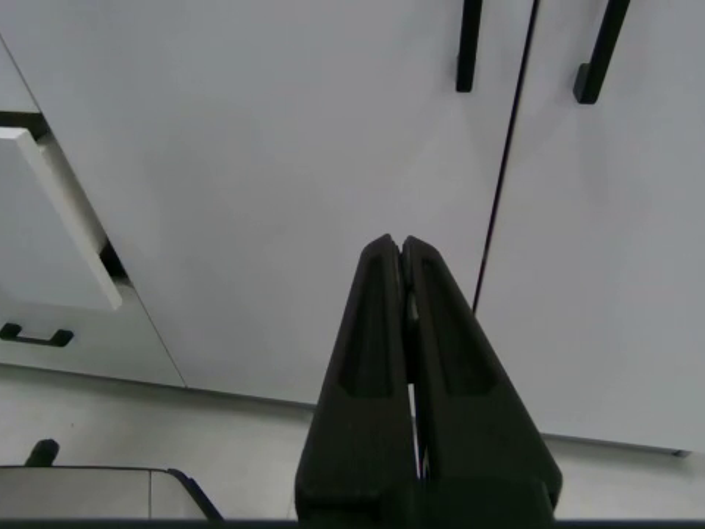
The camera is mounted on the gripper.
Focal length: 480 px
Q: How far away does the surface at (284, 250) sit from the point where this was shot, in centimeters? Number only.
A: 47.2
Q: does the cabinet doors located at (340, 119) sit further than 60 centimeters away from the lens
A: no
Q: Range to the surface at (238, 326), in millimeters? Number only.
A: 575
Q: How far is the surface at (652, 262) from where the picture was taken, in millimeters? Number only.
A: 400
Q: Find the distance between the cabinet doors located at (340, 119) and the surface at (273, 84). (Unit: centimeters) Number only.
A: 5.4
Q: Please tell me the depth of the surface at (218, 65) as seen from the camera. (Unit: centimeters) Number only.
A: 35.2
